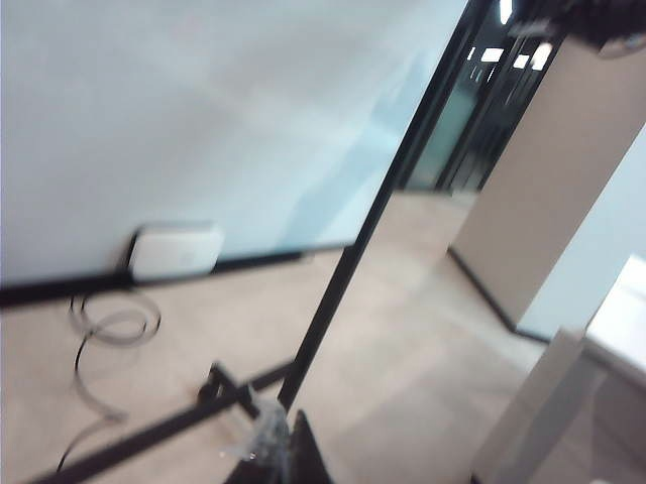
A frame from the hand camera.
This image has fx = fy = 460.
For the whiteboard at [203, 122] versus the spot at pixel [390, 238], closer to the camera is the whiteboard at [203, 122].
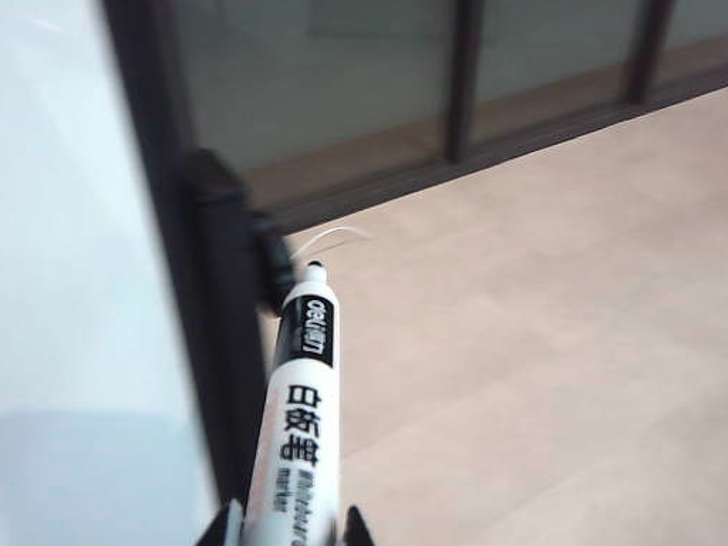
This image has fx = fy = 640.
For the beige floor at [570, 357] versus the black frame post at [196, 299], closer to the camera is the black frame post.
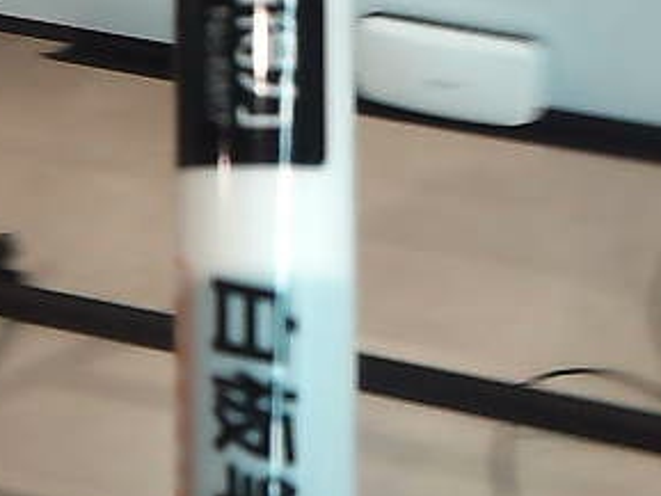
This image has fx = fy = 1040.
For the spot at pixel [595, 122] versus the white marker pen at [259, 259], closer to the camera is the white marker pen at [259, 259].
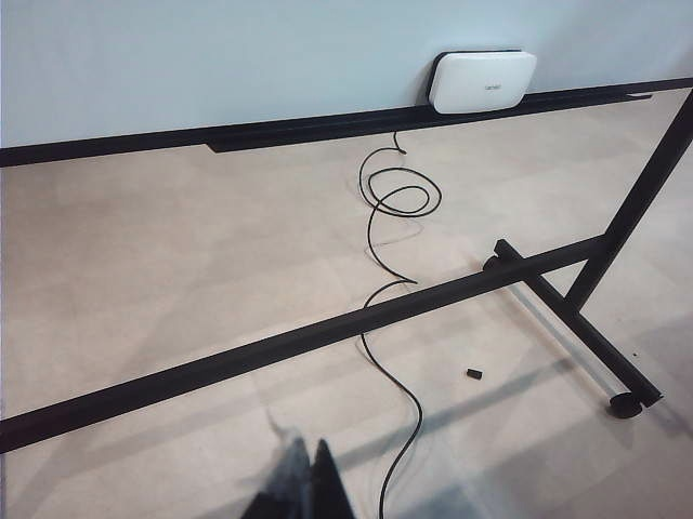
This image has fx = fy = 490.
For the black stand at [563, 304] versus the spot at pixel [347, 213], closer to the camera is the black stand at [563, 304].
